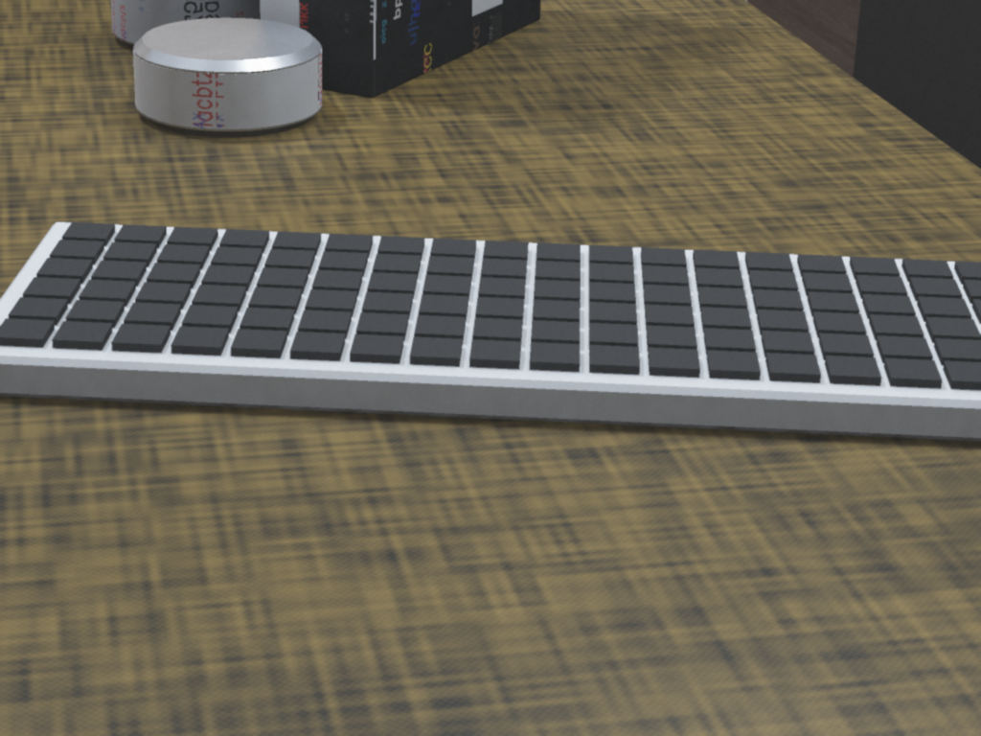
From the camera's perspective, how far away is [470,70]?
3.405ft

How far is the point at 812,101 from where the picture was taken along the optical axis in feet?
3.301

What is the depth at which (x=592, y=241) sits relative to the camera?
812 mm

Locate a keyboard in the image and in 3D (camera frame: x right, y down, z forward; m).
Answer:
(497,331), at (0.002, -0.012, 0.678)

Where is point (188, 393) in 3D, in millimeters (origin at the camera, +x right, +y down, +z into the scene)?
(-95, 8, 655)

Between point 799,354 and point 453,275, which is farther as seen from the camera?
point 453,275

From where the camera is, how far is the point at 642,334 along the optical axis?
68.7 centimetres

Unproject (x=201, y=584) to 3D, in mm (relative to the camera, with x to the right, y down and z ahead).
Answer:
(-77, 58, 553)

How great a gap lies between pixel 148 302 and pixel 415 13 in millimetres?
354

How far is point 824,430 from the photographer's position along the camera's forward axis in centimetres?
65.1

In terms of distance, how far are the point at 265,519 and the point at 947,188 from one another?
414 millimetres

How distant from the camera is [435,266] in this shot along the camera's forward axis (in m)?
0.731

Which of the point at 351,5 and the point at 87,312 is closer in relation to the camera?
the point at 87,312

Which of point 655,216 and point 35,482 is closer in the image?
point 35,482

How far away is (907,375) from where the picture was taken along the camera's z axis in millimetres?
655

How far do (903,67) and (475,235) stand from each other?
2.680 ft

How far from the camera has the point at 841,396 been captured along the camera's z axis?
647 millimetres

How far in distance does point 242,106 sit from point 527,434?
12.71 inches
